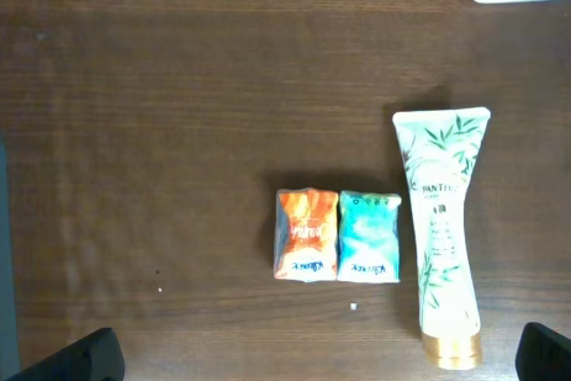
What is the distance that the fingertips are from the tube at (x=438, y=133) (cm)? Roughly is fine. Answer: 26 cm
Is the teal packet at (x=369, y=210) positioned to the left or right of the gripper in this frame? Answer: right
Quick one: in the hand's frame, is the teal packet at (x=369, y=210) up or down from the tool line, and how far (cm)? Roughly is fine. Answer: 7 cm down
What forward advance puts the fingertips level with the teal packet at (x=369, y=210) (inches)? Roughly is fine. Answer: 9 in
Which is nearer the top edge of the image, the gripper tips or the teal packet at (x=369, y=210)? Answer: the teal packet at (x=369, y=210)
